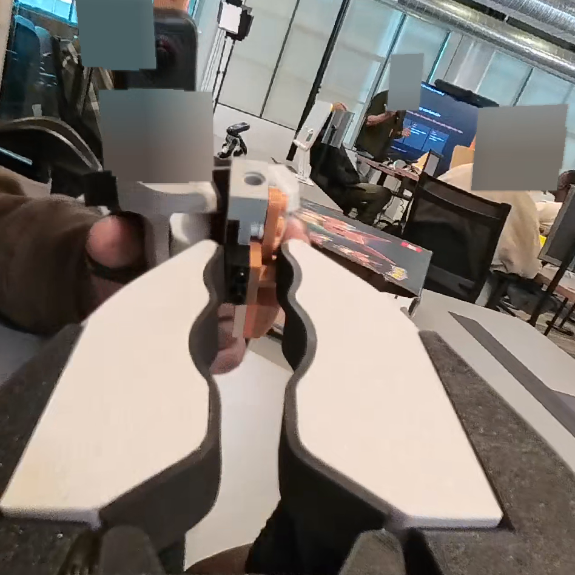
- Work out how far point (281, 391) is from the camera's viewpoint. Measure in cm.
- About 38.3 cm from the camera.
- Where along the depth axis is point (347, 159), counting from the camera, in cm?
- Roughly 420.7 cm from the viewpoint.
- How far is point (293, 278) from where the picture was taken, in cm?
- Around 11.2 cm.
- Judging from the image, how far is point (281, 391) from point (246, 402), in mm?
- That's roughly 41 mm.
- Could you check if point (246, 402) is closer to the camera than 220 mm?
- no
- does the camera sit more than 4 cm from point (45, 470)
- yes
